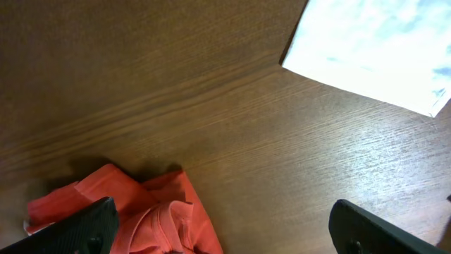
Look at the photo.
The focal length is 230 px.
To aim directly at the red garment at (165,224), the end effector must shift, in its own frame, down.
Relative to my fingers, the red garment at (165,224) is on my left.
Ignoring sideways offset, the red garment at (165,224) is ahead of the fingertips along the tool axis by 10.0 cm.
